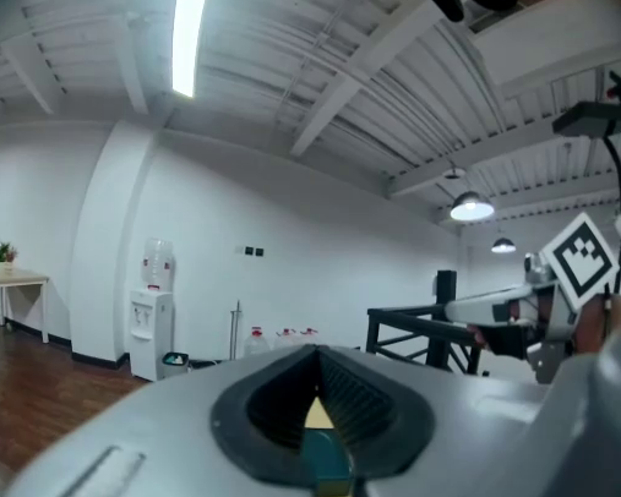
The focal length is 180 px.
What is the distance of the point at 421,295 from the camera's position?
120.48 inches

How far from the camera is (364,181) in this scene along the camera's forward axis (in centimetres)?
257.4

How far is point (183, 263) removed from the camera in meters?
1.57

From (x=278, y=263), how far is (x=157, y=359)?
1477 mm

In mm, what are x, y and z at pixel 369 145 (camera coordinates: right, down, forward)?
(724, -1293, 2088)

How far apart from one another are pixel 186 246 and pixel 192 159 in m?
0.92

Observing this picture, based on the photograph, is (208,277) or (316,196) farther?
(316,196)

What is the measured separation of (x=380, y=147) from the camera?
2035 millimetres

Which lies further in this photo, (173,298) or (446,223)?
(446,223)

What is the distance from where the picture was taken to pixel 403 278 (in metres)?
2.83

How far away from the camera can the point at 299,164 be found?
83.81 inches

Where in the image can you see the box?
(327, 459)

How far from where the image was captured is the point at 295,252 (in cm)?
208.7

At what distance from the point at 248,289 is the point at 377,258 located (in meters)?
1.83

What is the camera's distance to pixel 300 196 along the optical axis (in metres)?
2.16

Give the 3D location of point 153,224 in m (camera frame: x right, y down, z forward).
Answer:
(-1.502, -0.247, 1.465)

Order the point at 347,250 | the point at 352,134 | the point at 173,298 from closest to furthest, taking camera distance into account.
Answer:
the point at 173,298 → the point at 352,134 → the point at 347,250

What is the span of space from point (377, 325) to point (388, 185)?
98.67 inches
